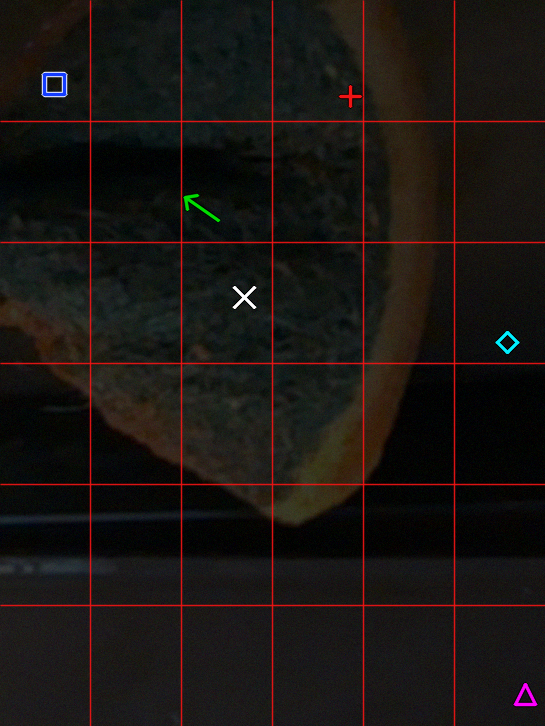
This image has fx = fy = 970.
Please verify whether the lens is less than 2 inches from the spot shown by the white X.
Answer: no
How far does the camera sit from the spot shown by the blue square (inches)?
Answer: 3.2
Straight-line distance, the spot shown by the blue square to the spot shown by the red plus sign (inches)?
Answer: 1.0
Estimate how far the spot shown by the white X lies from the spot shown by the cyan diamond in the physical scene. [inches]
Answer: 3.9
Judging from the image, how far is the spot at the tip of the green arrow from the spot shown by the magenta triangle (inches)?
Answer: 5.8
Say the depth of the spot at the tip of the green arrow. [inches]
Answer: 3.2
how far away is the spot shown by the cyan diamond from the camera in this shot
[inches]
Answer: 6.8
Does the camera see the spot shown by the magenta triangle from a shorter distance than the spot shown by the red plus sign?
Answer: no
